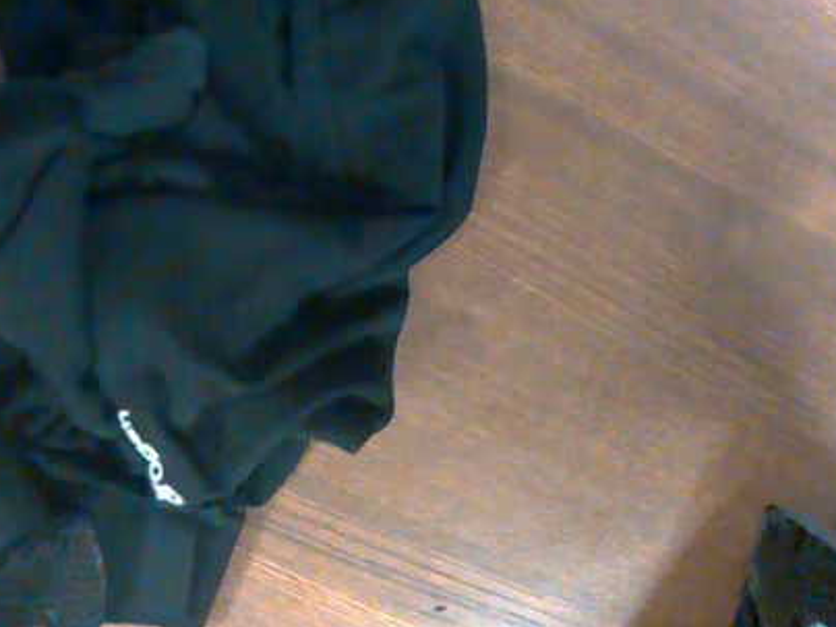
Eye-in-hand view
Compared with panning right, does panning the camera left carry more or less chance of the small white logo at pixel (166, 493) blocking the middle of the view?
more
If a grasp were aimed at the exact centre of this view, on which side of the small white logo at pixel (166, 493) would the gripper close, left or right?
right
